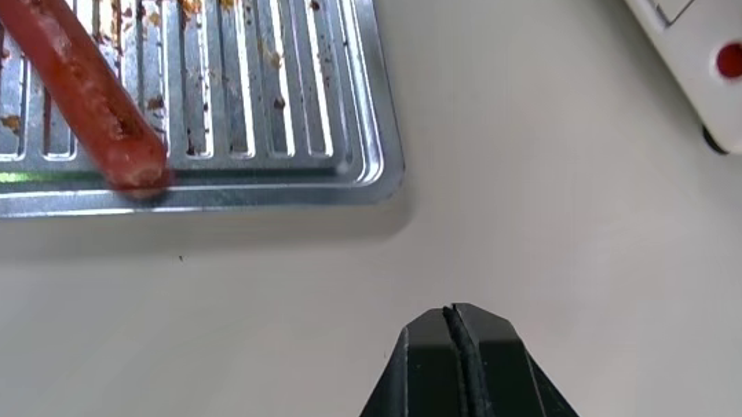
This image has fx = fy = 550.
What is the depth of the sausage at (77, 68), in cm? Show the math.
True size ≈ 1.8 cm
Edges: (47, 89), (100, 54)
Apparent size = √((100 - 47)² + (89 - 54)²) = 64 px
Distance = focal length · true size / apparent size = 550 · 1.8 / 64 = 15.5 cm
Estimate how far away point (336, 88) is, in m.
0.199
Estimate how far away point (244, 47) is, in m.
0.197
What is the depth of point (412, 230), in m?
0.195
